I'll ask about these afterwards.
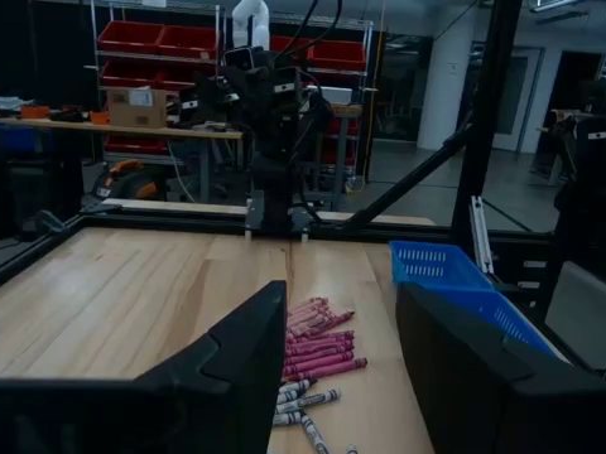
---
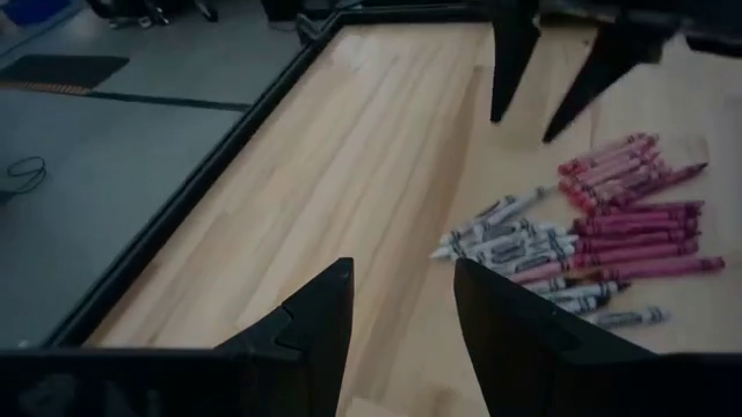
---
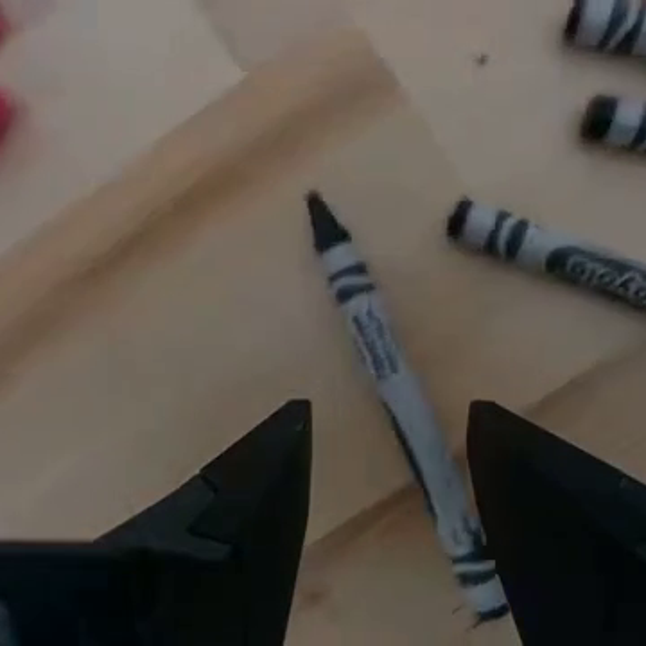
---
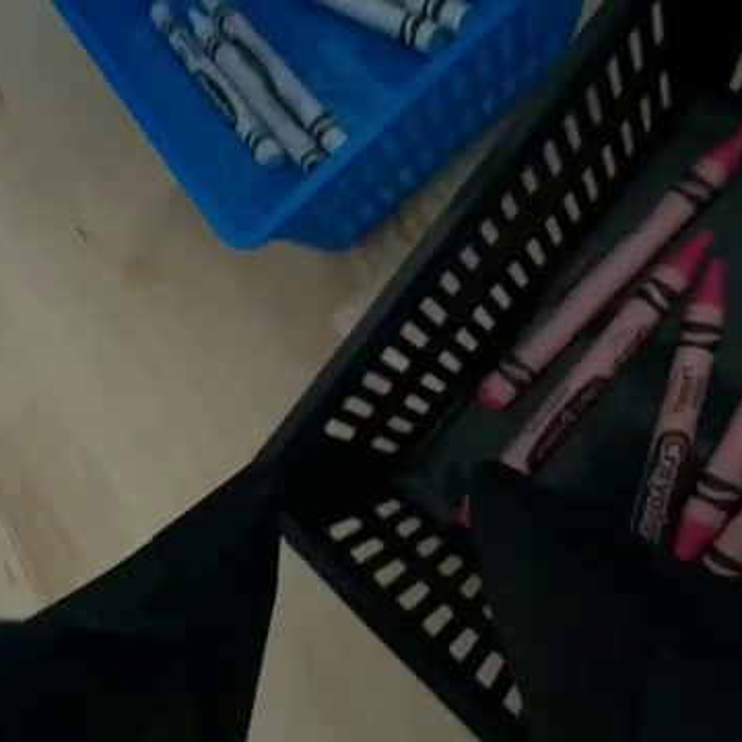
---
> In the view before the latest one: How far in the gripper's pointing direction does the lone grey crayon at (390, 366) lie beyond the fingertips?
1.1 cm.
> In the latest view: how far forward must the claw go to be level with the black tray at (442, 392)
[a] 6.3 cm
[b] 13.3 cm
[a] 6.3 cm
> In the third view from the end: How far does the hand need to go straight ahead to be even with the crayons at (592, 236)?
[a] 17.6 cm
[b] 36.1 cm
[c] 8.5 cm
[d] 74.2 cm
[a] 17.6 cm
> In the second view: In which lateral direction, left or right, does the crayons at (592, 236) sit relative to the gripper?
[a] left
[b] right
[b] right
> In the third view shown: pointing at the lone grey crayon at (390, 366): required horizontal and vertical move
Left: 0.0 cm, up: 0.8 cm.
